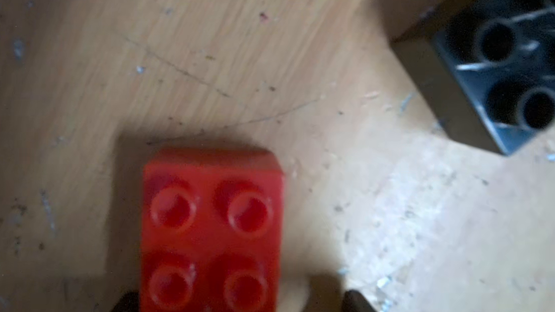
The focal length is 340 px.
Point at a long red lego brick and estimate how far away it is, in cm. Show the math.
Location: (208, 270)
Edge pixels: (141, 279), (278, 283)
Apparent span = √((278 - 141)² + (283 - 279)²) = 137 px
Real span ≈ 3.0 cm
Distance from the camera = focal length · real span / apparent span = 340 · 3.0 / 137 = 7.4 cm
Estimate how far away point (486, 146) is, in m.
0.081
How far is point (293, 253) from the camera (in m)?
0.095
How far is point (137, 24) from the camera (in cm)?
8.7
